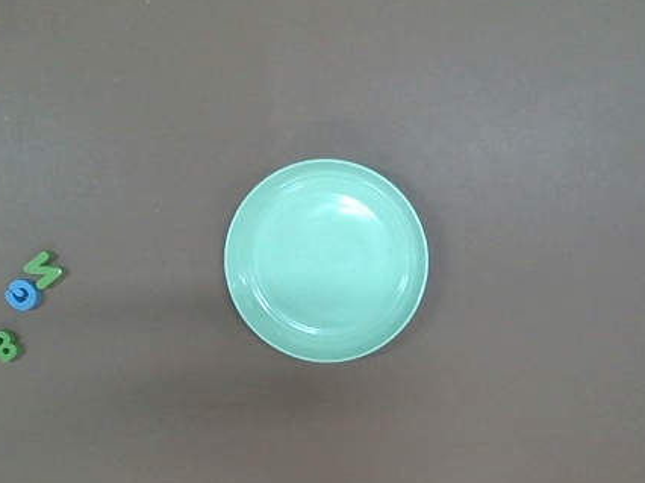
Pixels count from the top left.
How wide is the mint green plate, so I know how far to open the claw? 7.8 inches.
What is the depth value of the mint green plate? 23.3 inches.
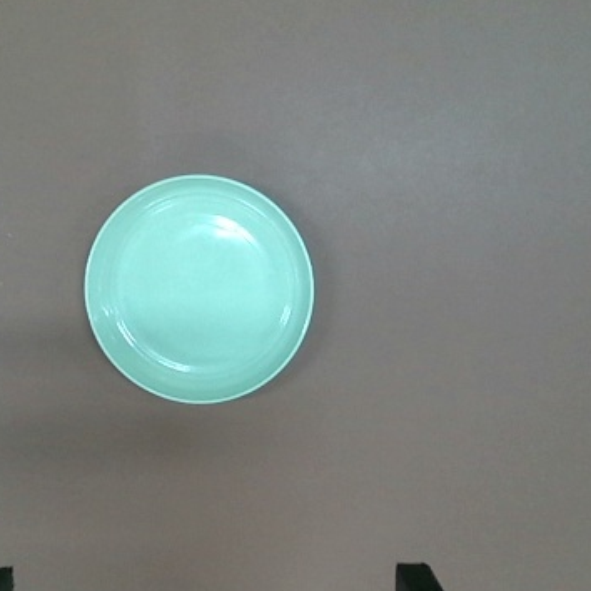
How wide is the mint plate, so I know how far to open the claw? 7.9 inches.
What is the depth value of the mint plate? 22.9 inches.
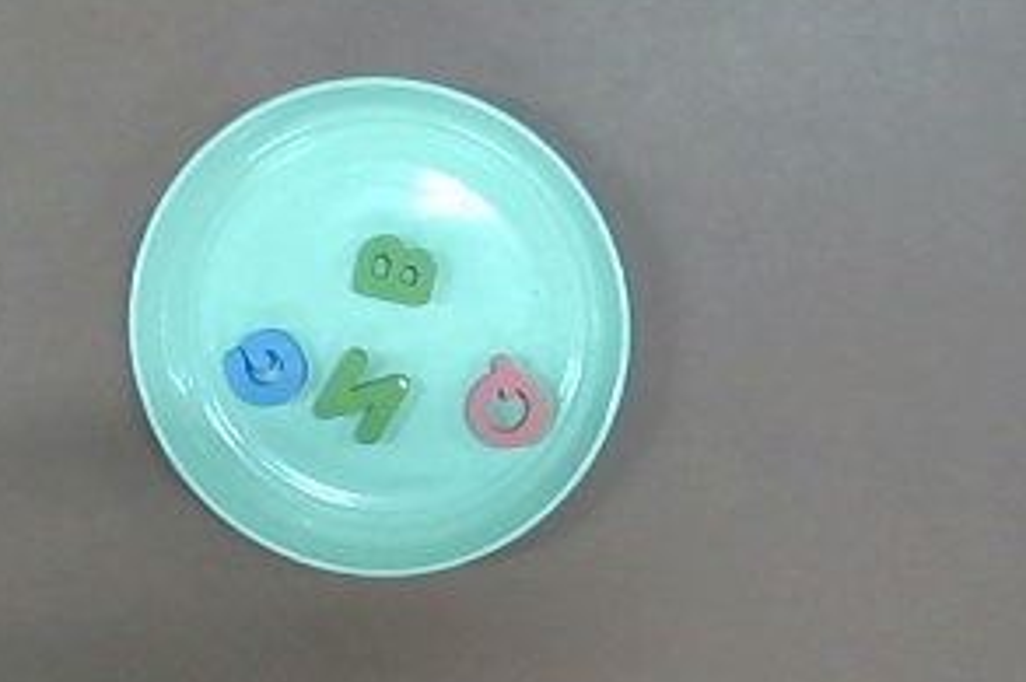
What is the depth value of the mint plate? 22.4 inches.
